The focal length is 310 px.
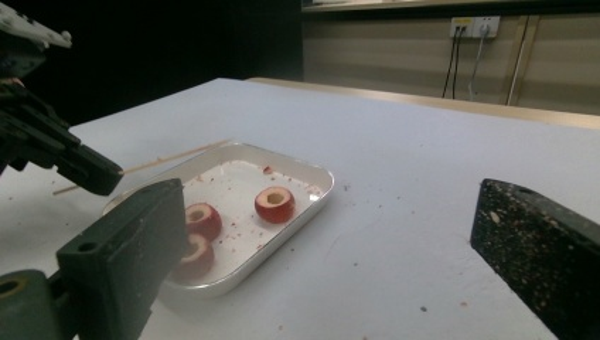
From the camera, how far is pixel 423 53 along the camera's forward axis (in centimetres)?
137.7

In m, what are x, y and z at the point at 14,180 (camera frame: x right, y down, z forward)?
(-0.323, 0.013, 0.346)

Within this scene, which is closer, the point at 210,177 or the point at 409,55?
the point at 210,177

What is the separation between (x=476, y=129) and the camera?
0.345 meters

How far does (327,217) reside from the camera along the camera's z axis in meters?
0.239

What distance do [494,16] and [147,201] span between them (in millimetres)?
1473

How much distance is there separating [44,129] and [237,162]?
0.161 metres

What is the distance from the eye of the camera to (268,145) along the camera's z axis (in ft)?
1.194

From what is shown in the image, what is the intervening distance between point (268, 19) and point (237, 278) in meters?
1.350

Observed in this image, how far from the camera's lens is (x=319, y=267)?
0.648ft

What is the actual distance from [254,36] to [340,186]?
1.196 metres

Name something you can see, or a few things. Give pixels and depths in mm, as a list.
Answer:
- power socket (476, 26): 1216 mm

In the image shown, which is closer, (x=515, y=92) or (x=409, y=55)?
(x=515, y=92)

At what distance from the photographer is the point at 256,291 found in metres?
0.186

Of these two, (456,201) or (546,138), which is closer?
(456,201)

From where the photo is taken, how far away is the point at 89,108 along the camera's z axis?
95.9 cm

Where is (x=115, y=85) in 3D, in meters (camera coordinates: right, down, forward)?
(-0.598, -0.272, 0.992)

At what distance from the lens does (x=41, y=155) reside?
22.2cm
